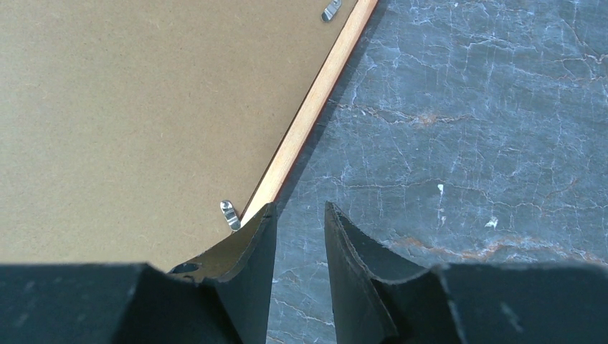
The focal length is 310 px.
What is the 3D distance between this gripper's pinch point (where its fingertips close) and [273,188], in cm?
9.4

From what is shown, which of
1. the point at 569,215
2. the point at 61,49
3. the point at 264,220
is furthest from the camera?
the point at 61,49

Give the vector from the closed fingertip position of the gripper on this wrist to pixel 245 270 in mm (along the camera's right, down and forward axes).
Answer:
(-12, 6, -77)

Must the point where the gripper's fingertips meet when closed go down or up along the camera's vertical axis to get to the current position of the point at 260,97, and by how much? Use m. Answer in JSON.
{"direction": "up", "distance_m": 0.080}

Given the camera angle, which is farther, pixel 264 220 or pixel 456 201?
pixel 456 201

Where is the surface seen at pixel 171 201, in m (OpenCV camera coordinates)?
(-0.104, 0.022, 0.245)

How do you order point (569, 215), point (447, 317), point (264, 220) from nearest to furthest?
point (447, 317) → point (264, 220) → point (569, 215)

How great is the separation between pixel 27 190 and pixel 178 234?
5.18 inches

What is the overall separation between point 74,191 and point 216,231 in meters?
0.121

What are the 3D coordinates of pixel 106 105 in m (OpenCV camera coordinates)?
(-0.164, -0.057, 0.257)

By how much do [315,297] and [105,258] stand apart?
0.551 ft

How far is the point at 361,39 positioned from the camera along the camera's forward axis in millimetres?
259

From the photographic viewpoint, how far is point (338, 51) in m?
0.258

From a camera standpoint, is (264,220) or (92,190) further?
(92,190)

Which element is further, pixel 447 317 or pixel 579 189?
pixel 579 189

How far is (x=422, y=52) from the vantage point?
25.7 centimetres

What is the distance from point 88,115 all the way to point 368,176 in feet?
0.779

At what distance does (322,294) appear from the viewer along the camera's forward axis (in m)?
0.237

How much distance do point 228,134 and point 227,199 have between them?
0.055 m

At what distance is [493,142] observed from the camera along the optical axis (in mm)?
247

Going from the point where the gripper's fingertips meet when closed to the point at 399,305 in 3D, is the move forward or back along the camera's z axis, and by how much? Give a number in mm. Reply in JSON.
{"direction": "back", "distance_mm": 105}

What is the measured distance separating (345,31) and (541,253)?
0.773ft

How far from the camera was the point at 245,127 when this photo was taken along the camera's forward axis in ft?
0.839

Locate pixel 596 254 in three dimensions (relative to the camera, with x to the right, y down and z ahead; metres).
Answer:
(0.225, 0.062, 0.236)

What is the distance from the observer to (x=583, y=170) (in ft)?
0.797

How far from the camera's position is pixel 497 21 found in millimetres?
259

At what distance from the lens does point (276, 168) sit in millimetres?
243
